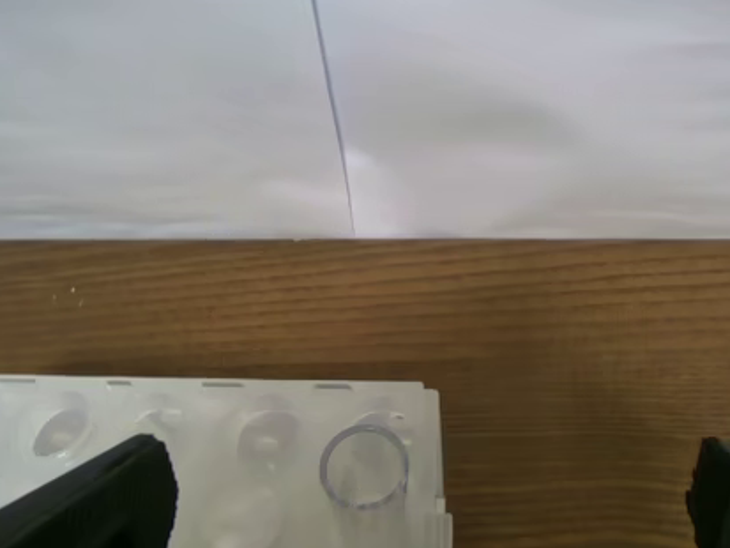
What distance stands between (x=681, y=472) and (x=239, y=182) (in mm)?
245

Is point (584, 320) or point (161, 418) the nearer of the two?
point (161, 418)

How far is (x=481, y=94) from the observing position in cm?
25.2

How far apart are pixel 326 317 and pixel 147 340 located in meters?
0.089

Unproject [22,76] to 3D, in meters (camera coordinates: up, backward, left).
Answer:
(0.085, -0.271, 0.147)

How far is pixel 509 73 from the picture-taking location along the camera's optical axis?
0.242m

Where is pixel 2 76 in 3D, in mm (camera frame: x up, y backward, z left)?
(85, -272, 156)

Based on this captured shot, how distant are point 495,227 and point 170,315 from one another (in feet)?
0.575

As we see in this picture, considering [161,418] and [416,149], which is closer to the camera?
[161,418]

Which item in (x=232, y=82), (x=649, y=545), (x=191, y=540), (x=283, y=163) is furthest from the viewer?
(x=283, y=163)

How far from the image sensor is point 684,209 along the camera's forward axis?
0.285 metres

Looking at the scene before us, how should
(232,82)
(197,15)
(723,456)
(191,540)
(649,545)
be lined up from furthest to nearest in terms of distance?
(232,82) > (197,15) > (649,545) > (191,540) > (723,456)

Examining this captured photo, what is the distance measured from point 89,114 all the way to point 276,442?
0.203 meters

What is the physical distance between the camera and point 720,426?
23.2 centimetres

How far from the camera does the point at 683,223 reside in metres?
0.291

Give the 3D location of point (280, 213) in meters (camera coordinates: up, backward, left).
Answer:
(0.032, -0.317, 0.044)

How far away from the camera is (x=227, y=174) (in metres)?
0.301

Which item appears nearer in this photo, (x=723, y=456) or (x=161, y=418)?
(x=723, y=456)

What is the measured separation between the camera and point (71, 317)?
12.42 inches

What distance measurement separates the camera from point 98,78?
0.267 m

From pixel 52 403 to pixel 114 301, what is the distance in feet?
0.522

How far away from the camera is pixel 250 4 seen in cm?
23.4

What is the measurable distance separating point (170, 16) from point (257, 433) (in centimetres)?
17.5
